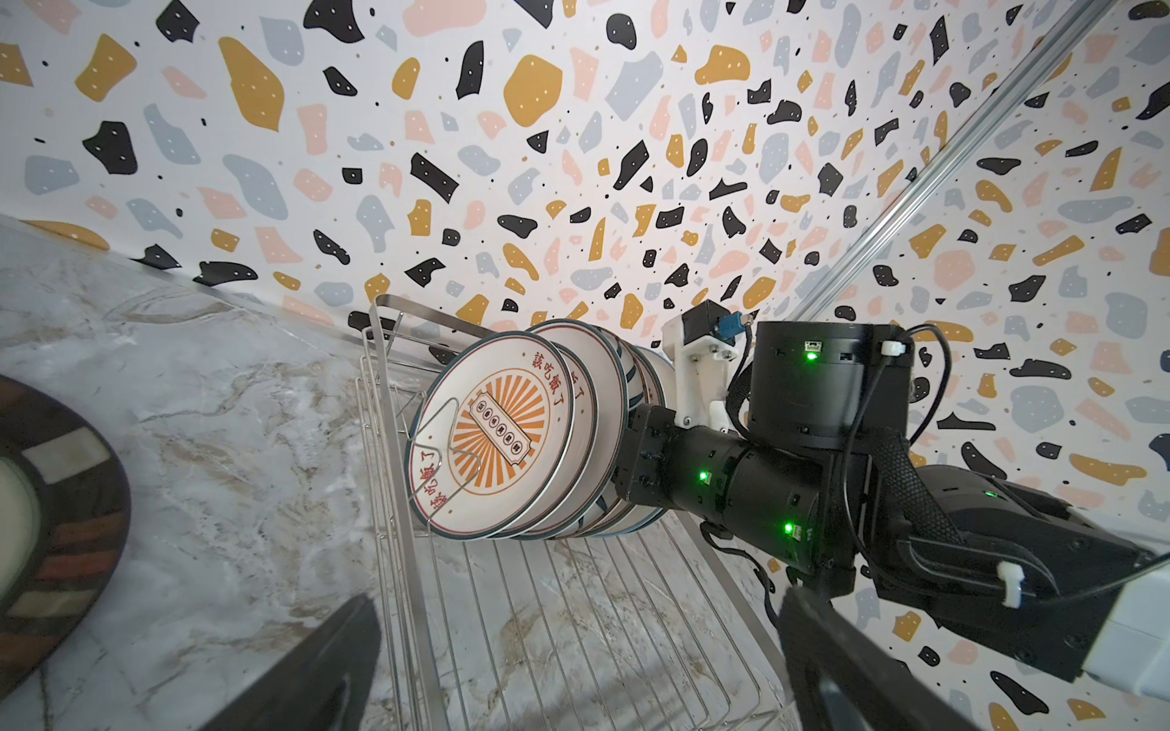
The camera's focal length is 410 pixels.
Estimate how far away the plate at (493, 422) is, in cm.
34.1
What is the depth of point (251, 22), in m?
0.34
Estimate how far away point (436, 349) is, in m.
0.58
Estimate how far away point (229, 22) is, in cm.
33.3
